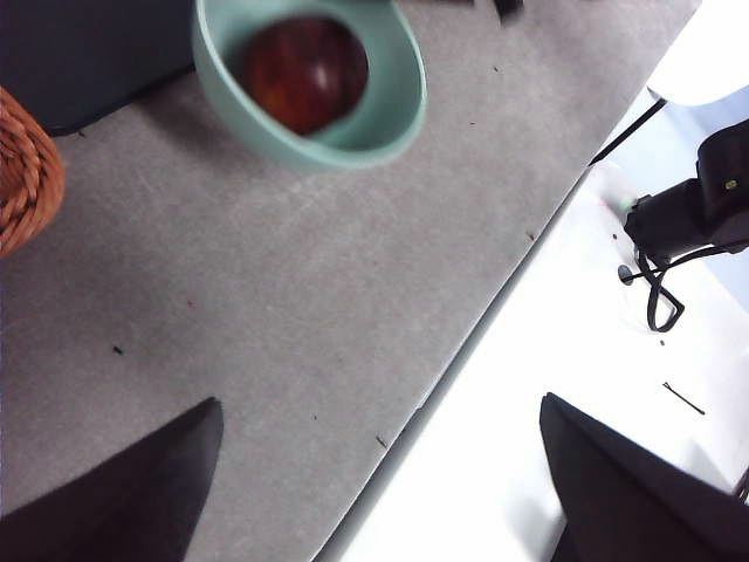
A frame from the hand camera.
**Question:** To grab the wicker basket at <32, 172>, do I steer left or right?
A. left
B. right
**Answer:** A

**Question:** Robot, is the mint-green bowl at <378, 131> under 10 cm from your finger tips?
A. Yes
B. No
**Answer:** B

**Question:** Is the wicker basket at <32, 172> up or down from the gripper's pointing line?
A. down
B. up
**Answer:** B

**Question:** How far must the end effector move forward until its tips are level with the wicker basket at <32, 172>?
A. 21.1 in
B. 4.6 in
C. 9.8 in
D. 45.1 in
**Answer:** B

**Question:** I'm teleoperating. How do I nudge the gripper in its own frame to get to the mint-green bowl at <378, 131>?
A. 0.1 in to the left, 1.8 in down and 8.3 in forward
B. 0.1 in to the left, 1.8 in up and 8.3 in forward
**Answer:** B

